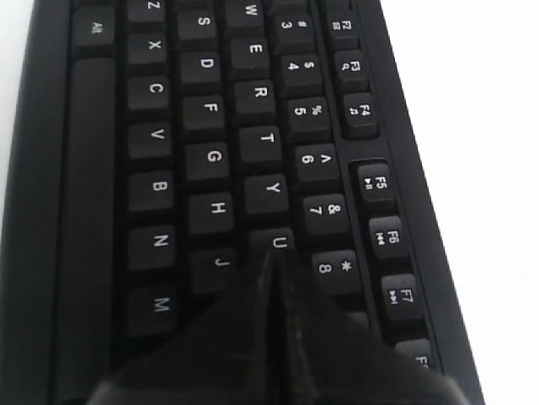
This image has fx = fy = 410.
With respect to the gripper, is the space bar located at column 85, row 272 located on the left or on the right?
Left, that's it.

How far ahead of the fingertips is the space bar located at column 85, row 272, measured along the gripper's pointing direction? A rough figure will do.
About 0.01 m, forward only.

